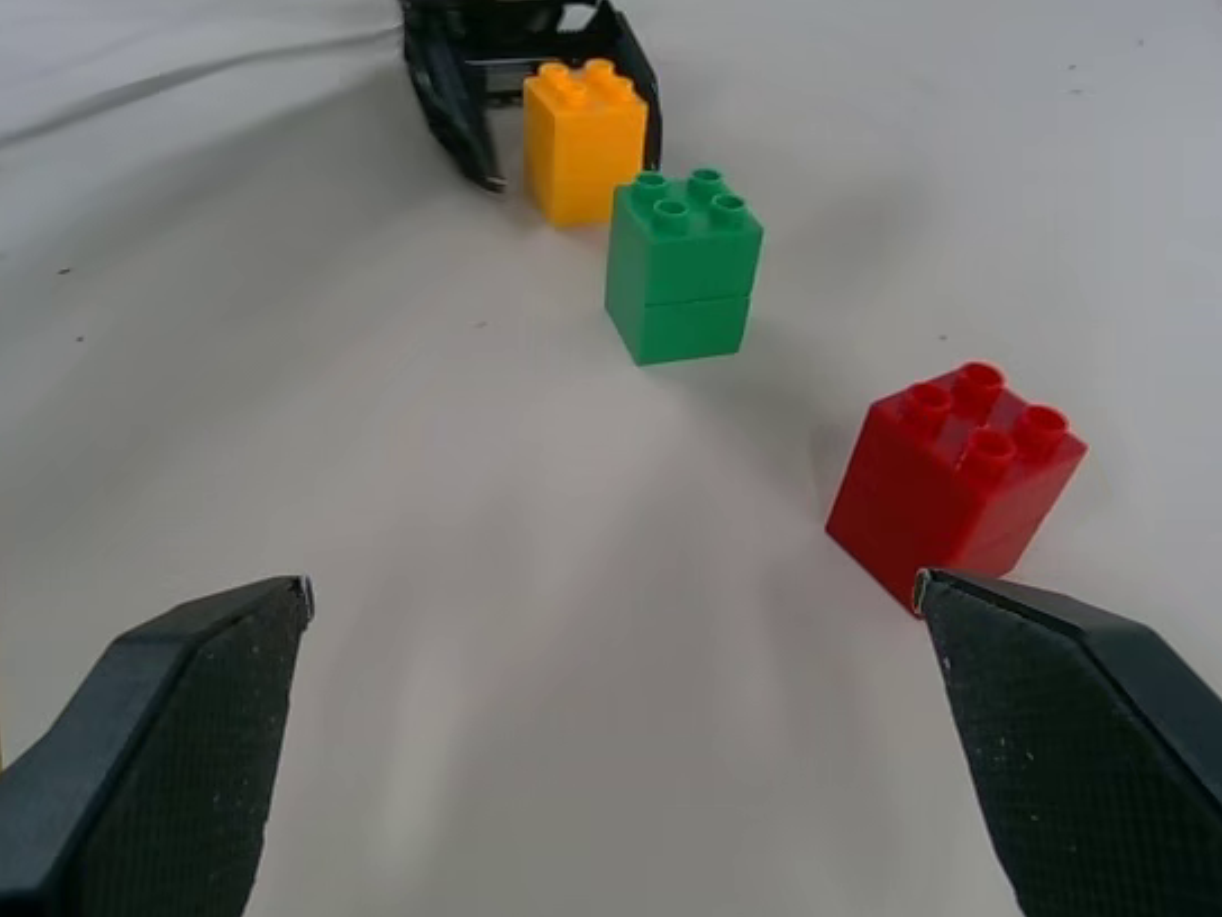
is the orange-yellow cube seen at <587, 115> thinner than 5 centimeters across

Yes.

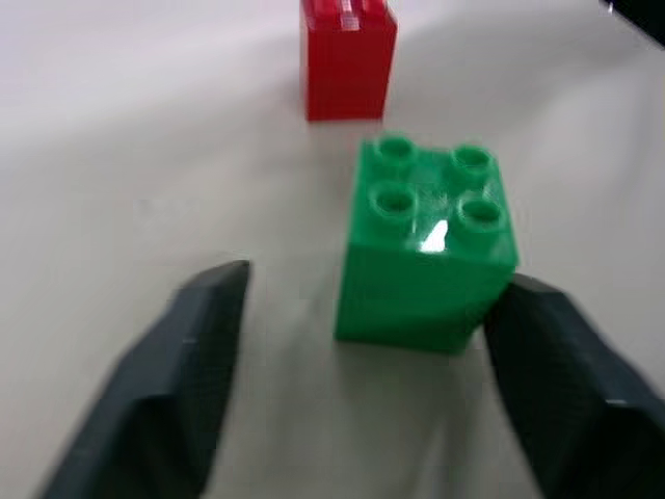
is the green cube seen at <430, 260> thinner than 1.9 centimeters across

No.

